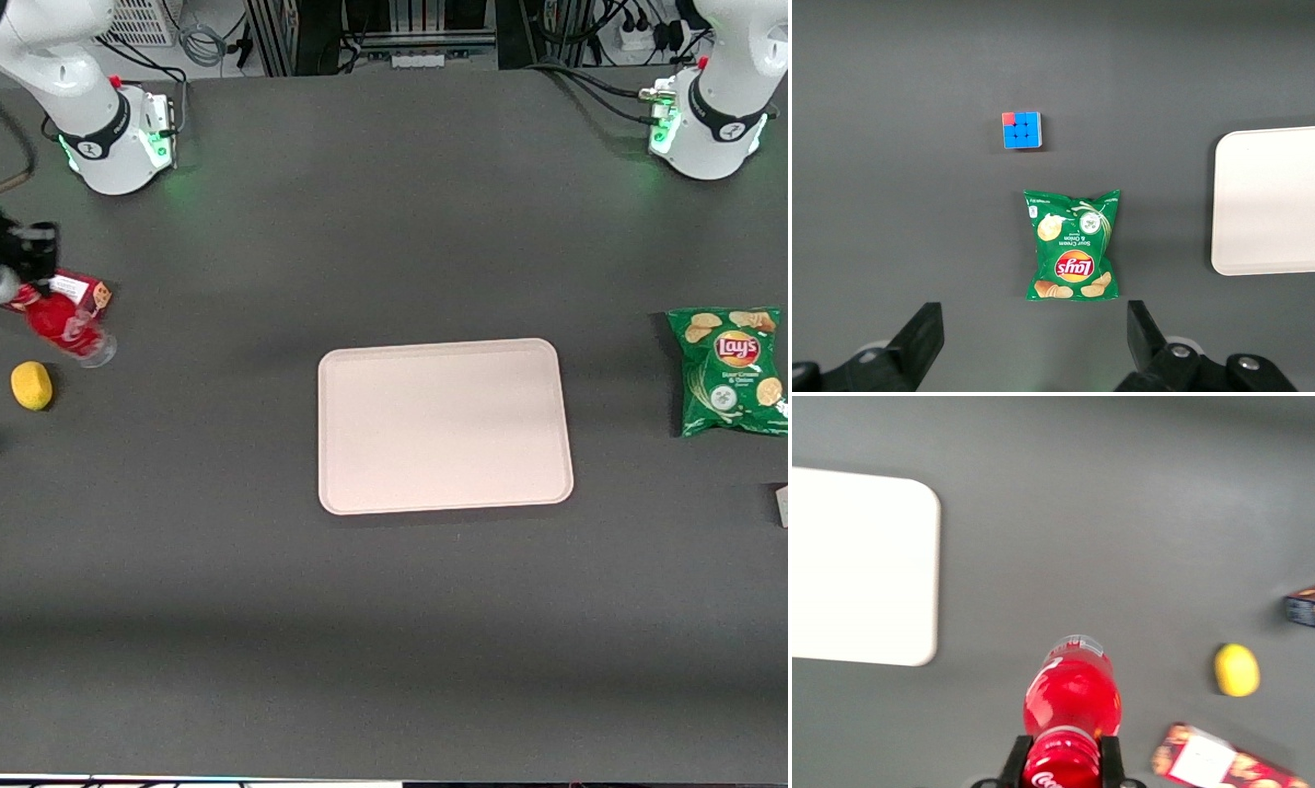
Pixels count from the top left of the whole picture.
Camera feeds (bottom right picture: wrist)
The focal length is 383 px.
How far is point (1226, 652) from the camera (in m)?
0.582
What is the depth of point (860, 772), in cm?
60.2
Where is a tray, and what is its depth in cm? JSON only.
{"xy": [849, 566], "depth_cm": 54.3}
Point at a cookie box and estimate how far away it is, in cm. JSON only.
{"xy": [1231, 776], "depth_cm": 59.7}
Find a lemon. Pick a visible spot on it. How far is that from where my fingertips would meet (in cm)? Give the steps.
Where the fingertips would meet: pixel (1062, 757), depth ≈ 15.5 cm
Lemon: pixel (1237, 670), depth ≈ 56.4 cm
Forward = object depth − fingertip depth = 56.4 − 15.5 = 40.9 cm
Right of the fingertips ≈ 23.4 cm
Down from the fingertips ≈ 1.3 cm
Straight-line distance = √(forward² + right² + down²) = √(40.9² + 23.4² + 1.3²) = 47.1 cm
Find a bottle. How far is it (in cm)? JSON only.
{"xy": [1069, 733], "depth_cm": 14.1}
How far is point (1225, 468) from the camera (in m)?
0.555
